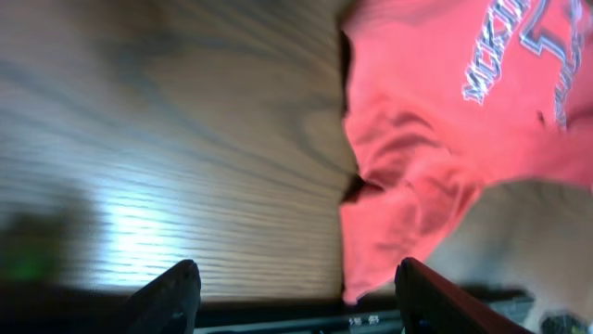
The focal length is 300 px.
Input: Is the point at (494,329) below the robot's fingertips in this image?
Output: Yes.
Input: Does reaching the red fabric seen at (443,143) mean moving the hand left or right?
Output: I'd say right.
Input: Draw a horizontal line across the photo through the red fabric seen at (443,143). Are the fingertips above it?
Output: No.
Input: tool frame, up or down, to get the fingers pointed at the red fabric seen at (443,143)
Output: Move down.
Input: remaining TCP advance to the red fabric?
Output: Approx. 22.5 centimetres.
